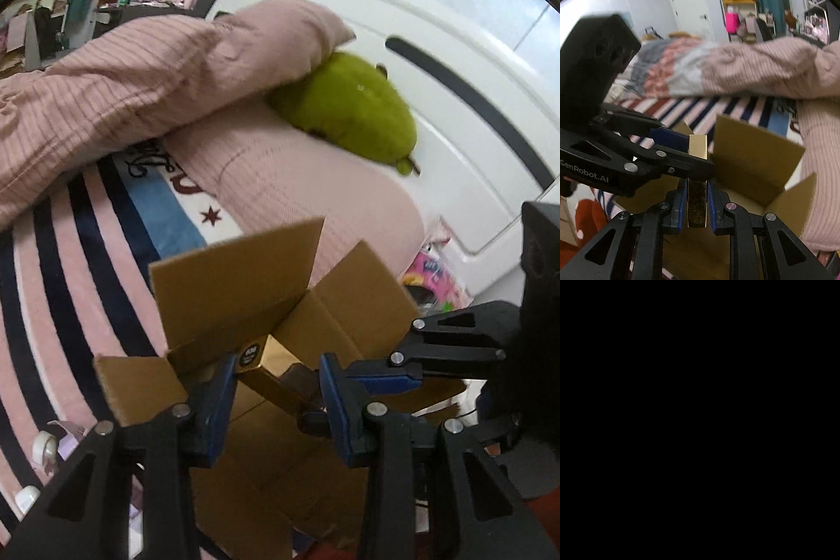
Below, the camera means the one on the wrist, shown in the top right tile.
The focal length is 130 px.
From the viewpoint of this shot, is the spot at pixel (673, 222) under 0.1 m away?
yes
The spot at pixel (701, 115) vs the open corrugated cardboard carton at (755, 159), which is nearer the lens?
the open corrugated cardboard carton at (755, 159)
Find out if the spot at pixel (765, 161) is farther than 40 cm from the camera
no
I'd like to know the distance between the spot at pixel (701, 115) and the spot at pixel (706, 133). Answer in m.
roughly 0.089 m
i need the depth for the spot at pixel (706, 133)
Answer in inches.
roughly 15.7 in
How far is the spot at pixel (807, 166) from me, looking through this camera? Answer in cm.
roughly 23.7 cm
